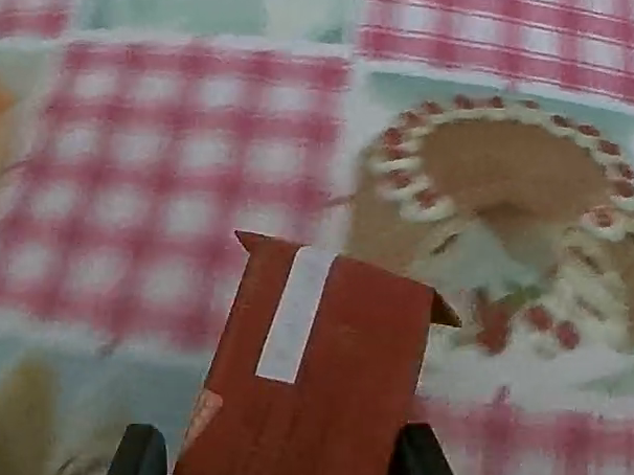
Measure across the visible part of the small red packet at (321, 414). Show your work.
Actual span ≈ 3.6 cm
Edge pixels: (205, 383), (395, 435)
Span in pixels = √((395 - 205)² + (435 - 383)²) = 197 px
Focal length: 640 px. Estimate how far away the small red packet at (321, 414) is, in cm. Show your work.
Distance = focal length × actual span / span in pixels = 640 × 3.6 / 197 = 11.7 cm
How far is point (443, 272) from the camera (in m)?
0.205
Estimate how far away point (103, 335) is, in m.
0.205
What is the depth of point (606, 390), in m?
0.183
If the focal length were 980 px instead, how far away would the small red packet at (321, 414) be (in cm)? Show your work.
Distance = focal length × actual span / span in pixels = 980 × 3.6 / 197 = 17.9 cm
